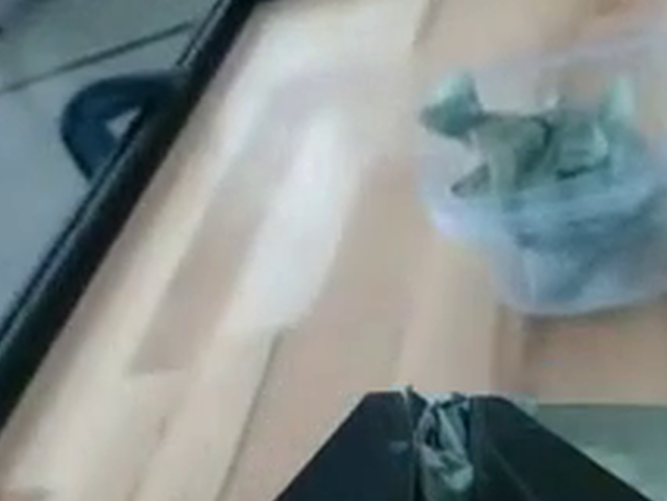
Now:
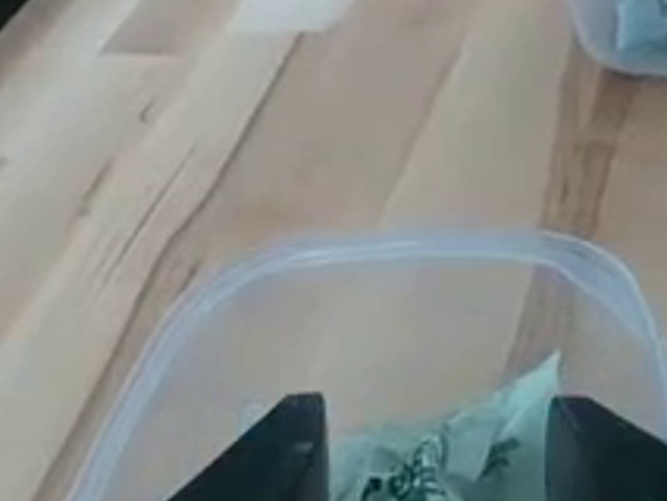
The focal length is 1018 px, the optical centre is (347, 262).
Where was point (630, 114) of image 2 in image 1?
[552, 351]
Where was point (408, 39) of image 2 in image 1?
[367, 317]
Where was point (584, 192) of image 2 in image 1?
hidden
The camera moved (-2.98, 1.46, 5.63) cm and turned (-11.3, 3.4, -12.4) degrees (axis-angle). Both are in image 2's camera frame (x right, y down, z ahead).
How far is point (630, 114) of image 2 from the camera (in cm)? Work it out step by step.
Same point in image 1: (552, 351)
Lens distortion: small
With the camera's turn undone = (552, 351) rotated by (11.3, -3.4, 12.4) degrees = (488, 186)
Disparity in x = 488 - 630 = -142 px
Pixels from centre = 488 - 347 = 141 px
Depth = (focal length × move right - pixels from centre × move ahead) / disparity = (1018 × (-2.98) - 141 × 5.63) / (-142) = (-3033.64 - 793.83) / (-142) = -3827.47 / (-142) = 27.0 cm
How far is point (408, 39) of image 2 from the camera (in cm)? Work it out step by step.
Same point in image 1: (367, 317)
Lens distortion: small
With the camera's turn undone = (367, 317) rotated by (11.3, -3.4, 12.4) degrees = (316, 113)
Disparity in x = 316 - 408 = -92 px
Pixels from centre = 316 - 347 = -31 px
Depth = (focal length × move right - pixels from centre × move ahead) / disparity = (1018 × (-2.98) - (-31) × 5.63) / (-92) = (-3033.64 - (-174.53)) / (-92) = -2859.11 / (-92) = 31.1 cm
